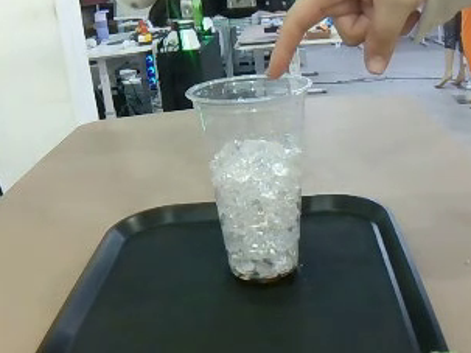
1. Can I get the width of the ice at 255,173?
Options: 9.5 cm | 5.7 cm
5.7 cm
